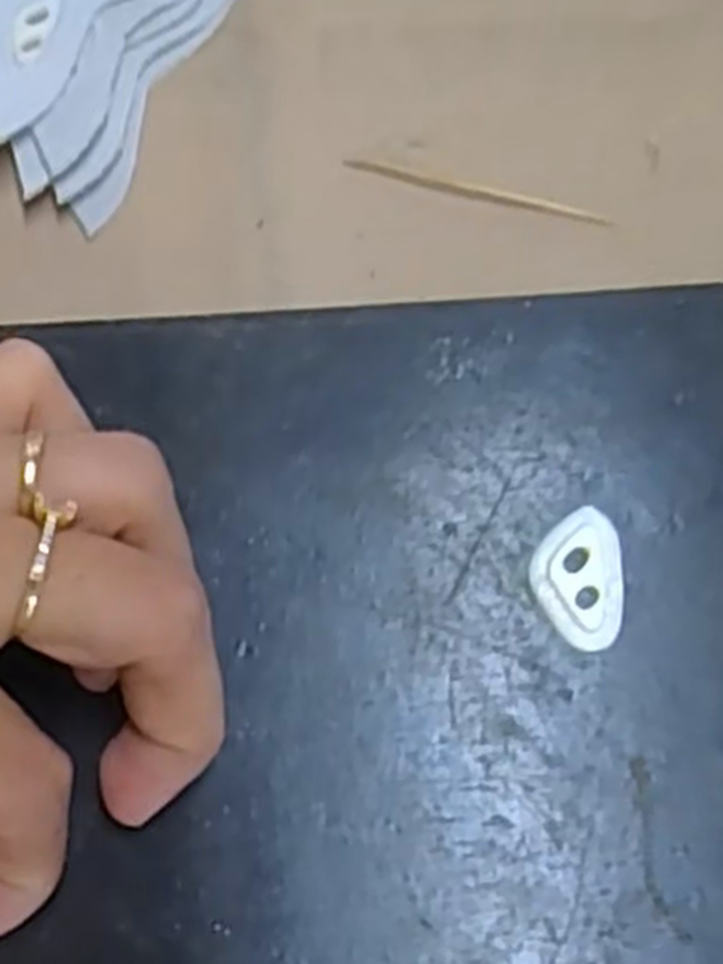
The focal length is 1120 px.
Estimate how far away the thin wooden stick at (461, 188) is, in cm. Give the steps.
Edge pixels: (345, 163), (609, 224)
Real size ≈ 6.0 cm
Size in the image = √((609 - 345)² + (224 - 163)²) = 271 px
Depth = focal length × real size / size in the image = 1120 × 6.0 / 271 = 24.8 cm
